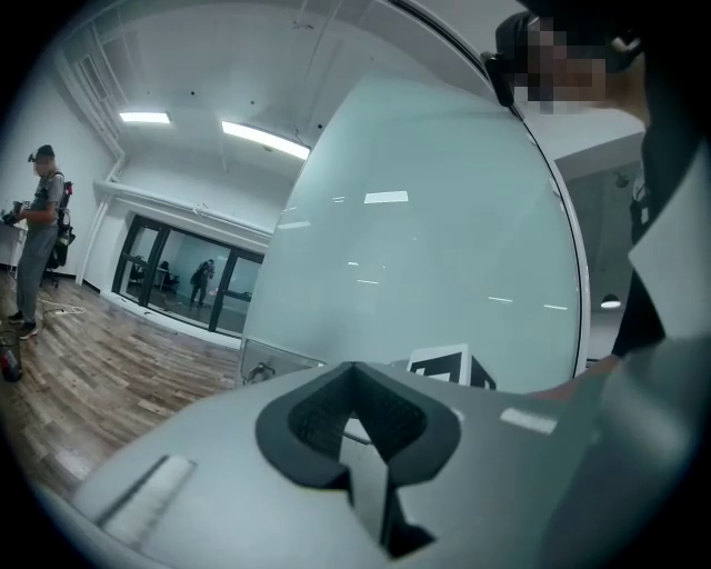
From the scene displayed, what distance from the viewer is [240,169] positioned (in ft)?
7.98

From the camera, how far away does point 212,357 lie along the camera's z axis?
5.839 ft

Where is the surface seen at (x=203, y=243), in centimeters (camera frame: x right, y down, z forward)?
(-283.6, -71.2, 244.4)

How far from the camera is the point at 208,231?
2.29 m

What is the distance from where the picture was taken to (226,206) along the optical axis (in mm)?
2341

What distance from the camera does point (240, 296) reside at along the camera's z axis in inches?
108.02

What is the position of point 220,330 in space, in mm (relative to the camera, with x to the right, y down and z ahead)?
(-2494, 892, 2523)

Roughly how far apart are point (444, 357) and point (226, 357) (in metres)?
2.87

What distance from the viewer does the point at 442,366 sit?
0.11 meters

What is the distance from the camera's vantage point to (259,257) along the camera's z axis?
291.8cm

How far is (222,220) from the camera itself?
2.14 m

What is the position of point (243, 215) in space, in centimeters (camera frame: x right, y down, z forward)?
(-196.3, -117.3, 249.1)

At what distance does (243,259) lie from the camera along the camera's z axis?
2.79 m
